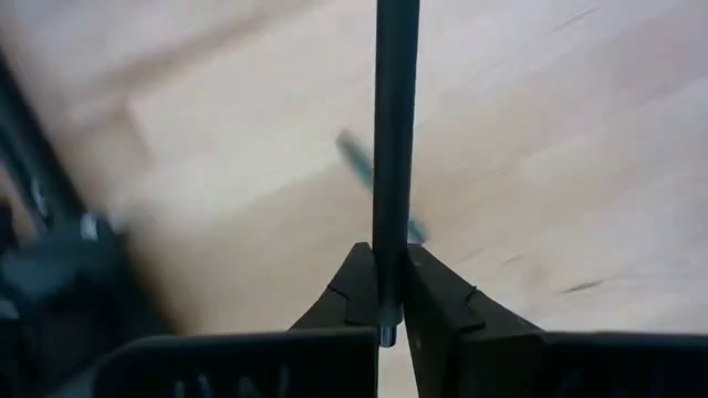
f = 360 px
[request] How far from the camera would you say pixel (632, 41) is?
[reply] ~23 centimeters
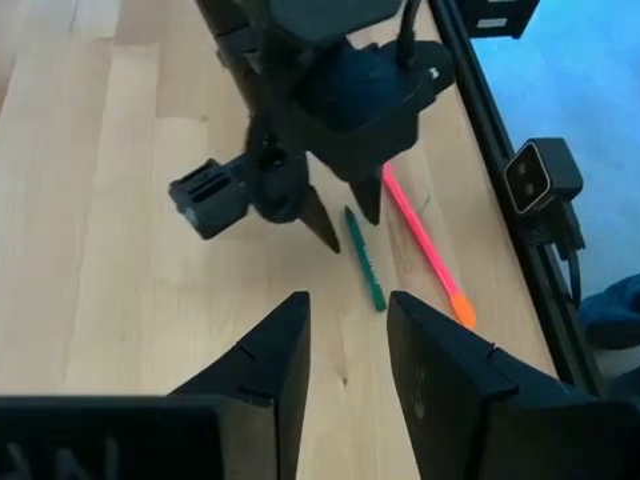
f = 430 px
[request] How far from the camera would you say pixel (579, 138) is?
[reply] ~147 centimeters
